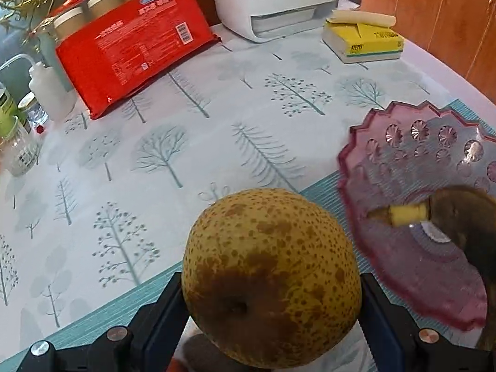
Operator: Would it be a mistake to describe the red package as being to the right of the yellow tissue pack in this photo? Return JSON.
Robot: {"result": "yes"}
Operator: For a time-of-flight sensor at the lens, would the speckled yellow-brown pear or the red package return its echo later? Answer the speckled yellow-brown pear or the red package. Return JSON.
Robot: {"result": "the red package"}
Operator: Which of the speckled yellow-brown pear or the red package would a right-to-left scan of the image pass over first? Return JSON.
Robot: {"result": "the speckled yellow-brown pear"}
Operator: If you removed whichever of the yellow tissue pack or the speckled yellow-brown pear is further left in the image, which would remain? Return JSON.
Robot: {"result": "the yellow tissue pack"}
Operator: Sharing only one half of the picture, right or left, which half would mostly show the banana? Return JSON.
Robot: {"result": "right"}
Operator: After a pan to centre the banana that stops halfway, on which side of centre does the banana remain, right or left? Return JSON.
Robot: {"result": "right"}
